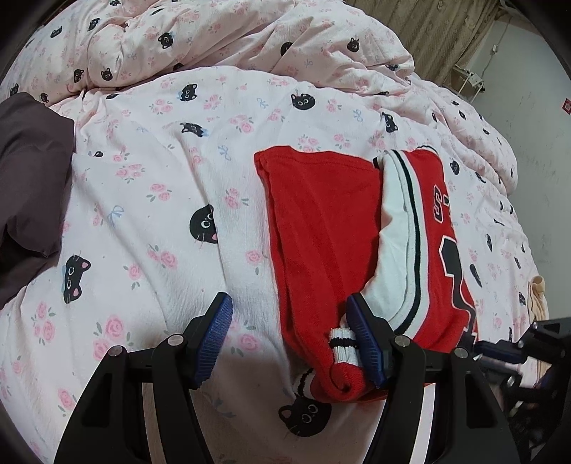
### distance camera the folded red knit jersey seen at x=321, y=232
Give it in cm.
13.7 centimeters

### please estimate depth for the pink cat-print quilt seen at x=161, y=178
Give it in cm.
14.3 centimeters

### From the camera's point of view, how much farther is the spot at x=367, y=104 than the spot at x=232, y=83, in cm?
5.3 centimeters

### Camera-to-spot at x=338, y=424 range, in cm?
8.5 centimeters

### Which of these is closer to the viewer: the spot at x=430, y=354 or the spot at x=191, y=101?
the spot at x=430, y=354

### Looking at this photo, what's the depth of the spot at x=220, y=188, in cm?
14.7 centimeters

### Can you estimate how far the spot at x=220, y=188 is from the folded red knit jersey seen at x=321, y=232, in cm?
7.6 centimeters

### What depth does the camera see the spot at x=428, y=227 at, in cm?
15.8 centimeters

